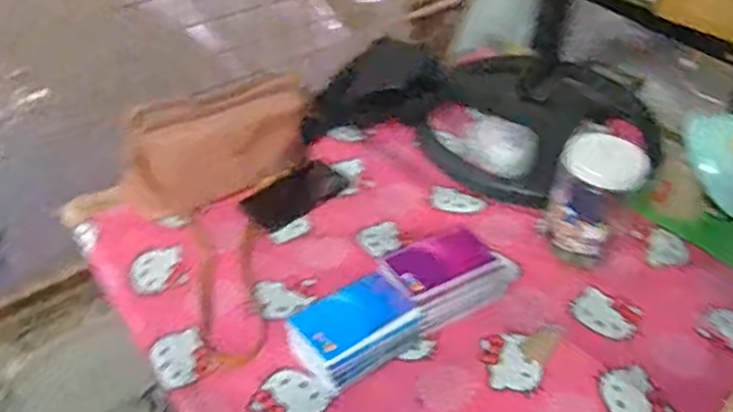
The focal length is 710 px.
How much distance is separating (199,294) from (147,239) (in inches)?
4.72

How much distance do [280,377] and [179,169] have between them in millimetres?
305

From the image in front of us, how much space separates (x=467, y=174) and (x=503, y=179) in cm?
5.4

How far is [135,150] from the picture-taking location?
89.6 centimetres

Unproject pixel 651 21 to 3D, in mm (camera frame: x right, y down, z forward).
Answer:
(495, -322, 1234)

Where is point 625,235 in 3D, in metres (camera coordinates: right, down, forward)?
(0.356, 0.040, 0.973)

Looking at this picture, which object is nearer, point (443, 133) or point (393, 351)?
point (393, 351)

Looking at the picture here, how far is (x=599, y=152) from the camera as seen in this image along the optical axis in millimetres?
889

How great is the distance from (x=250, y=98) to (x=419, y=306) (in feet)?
1.23

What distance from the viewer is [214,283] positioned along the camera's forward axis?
0.91 metres

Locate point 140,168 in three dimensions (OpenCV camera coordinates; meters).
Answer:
(-0.288, -0.047, 0.902)

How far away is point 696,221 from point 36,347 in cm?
99.3

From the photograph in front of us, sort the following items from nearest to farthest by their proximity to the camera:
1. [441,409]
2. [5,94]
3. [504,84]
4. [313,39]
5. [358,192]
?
[441,409]
[5,94]
[358,192]
[313,39]
[504,84]

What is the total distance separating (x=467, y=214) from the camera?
40.47 inches

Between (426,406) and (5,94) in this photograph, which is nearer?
(426,406)

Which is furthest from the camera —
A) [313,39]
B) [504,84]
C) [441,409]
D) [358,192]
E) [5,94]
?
[504,84]

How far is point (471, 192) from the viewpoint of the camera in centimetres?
105.0

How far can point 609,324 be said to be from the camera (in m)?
0.87

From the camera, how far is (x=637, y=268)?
0.94 metres

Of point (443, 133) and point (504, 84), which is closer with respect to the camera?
point (443, 133)

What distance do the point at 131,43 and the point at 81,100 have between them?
0.11m

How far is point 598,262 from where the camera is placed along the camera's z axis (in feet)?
3.11

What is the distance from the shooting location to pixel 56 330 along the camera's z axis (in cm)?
109.8
